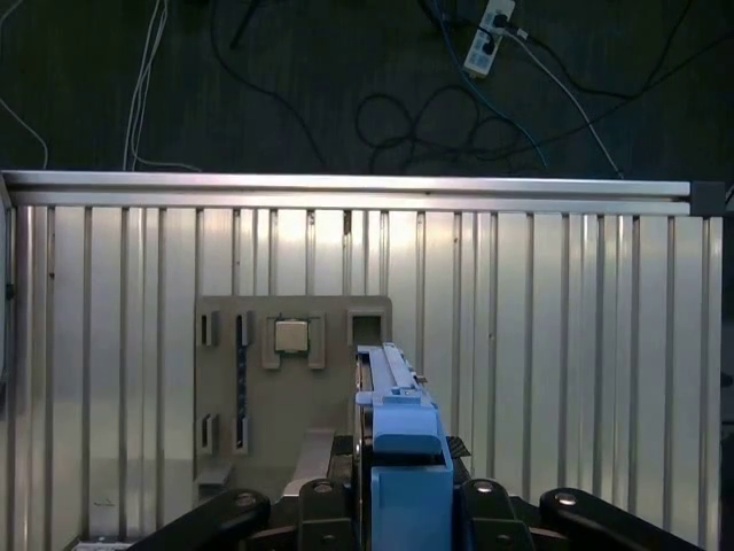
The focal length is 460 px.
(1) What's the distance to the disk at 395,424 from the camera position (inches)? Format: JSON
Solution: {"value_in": 4.9}
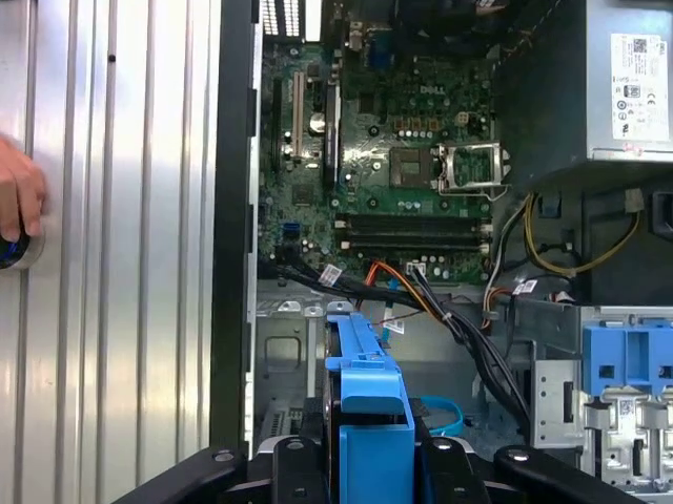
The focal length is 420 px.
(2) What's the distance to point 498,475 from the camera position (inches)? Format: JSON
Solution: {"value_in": 4.5}
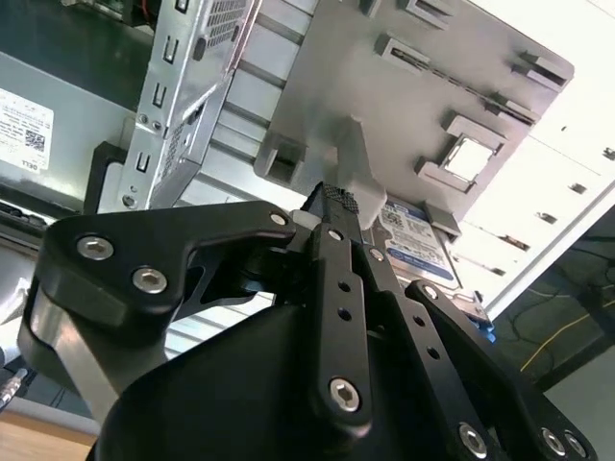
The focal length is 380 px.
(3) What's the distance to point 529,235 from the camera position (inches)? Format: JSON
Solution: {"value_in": 16.1}
